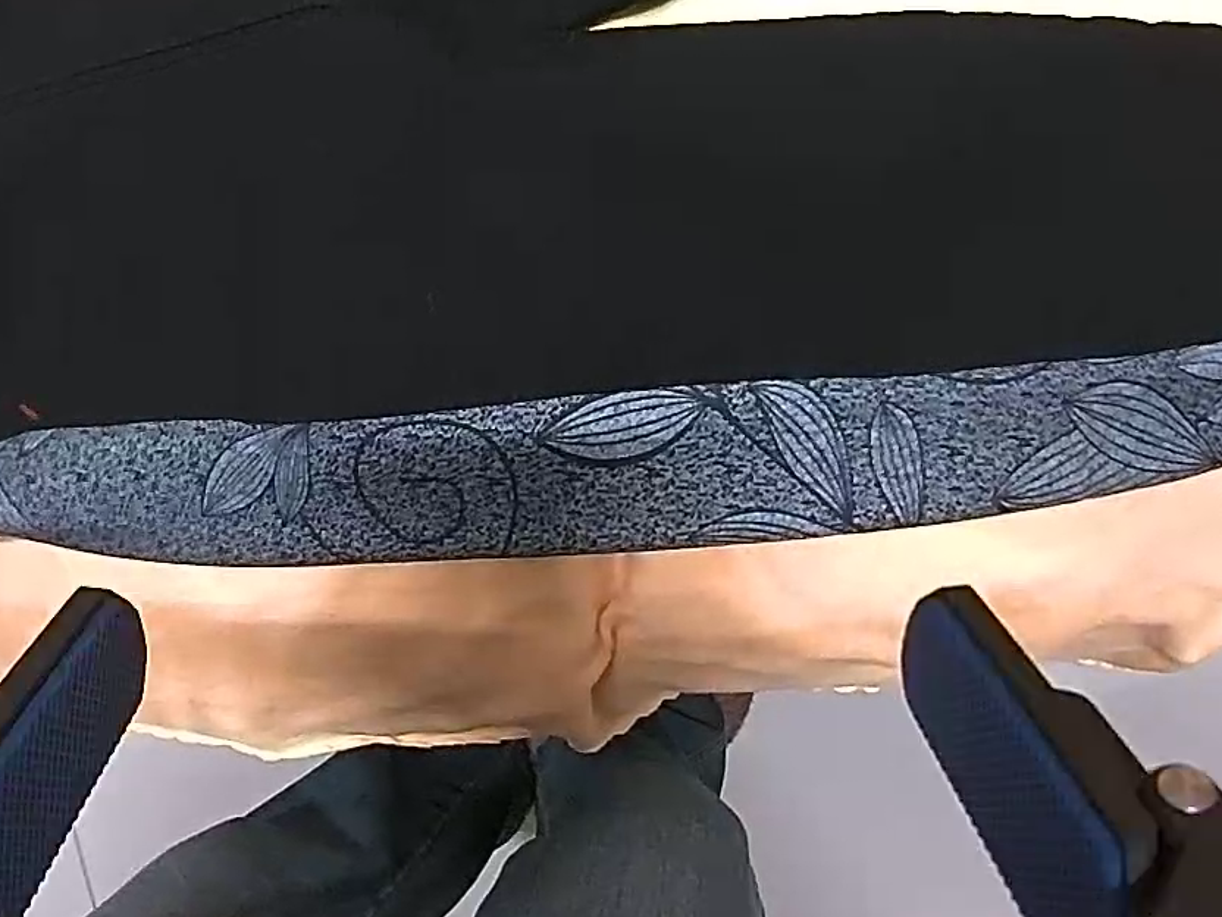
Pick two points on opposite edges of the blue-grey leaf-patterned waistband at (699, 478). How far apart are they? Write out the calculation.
Real size ≈ 4.8 cm
Edge pixels: (693, 387), (704, 544)
Size in pixels = √((704 - 693)² + (544 - 387)²) = 157 px
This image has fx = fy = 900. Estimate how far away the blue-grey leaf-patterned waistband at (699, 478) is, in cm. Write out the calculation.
Distance from the camera = focal length × real size / size in pixels = 900 × 4.8 / 157 = 27.5 cm
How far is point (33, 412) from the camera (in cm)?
28.3
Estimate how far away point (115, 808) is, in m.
0.78
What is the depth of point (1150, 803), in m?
0.06
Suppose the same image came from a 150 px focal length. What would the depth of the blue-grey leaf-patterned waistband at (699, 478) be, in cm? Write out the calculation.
Distance from the camera = focal length × real size / size in pixels = 150 × 4.8 / 157 = 4.6 cm
